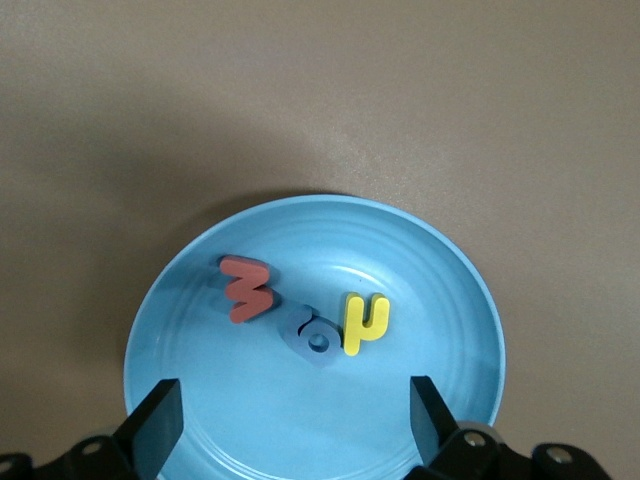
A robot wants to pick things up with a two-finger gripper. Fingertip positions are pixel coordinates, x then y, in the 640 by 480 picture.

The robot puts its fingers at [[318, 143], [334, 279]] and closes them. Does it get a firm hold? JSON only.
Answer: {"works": true}

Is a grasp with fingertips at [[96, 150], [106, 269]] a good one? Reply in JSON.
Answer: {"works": false, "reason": "misses"}

